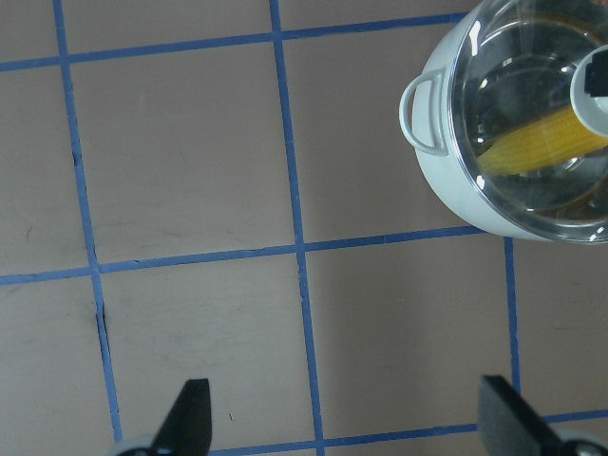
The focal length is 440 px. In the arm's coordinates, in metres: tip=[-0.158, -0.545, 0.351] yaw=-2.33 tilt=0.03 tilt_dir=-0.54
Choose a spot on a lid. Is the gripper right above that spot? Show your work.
Lid: pixel (528, 100)
Where the gripper would land: (319, 257)
Error right in the picture ≈ 0.214 m
Error up in the picture ≈ 0.167 m
Picture right, in the arm's axes = (cos(yaw), sin(yaw)) = (cos(-2.33), sin(-2.33)) = (-0.688, -0.725)
Picture up, in the arm's axes = (-sin(yaw), cos(yaw)) = (0.725, -0.688)
Move = error right × picture right + error up × picture up = 0.214 × (-0.688, -0.725) + 0.167 × (0.725, -0.688) = (-0.026, -0.270) m
Goal = tip + move = (-0.158, -0.545) + (-0.026, -0.270) = (-0.184, -0.815) m
Length of the move = √((-0.026)² + (-0.270)²) = 0.271 m
Lined up (within 0.02 m)? 0.271 ≥ 0.02, so no
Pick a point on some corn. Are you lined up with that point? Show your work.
Corn: pixel (556, 138)
Where the gripper would land: (319, 257)
Error right in the picture ≈ 0.219 m
Error up in the picture ≈ 0.122 m
Picture right, in the arm's axes = (cos(yaw), sin(yaw)) = (cos(-2.33), sin(-2.33)) = (-0.688, -0.725)
Picture up, in the arm's axes = (-sin(yaw), cos(yaw)) = (0.725, -0.688)
Move = error right × picture right + error up × picture up = 0.219 × (-0.688, -0.725) + 0.122 × (0.725, -0.688) = (-0.062, -0.243) m
Goal = tip + move = (-0.158, -0.545) + (-0.062, -0.243) = (-0.220, -0.788) m
Length of the move = √((-0.062)² + (-0.243)²) = 0.251 m
Lined up (within 0.02 m)? 0.251 ≥ 0.02, so no
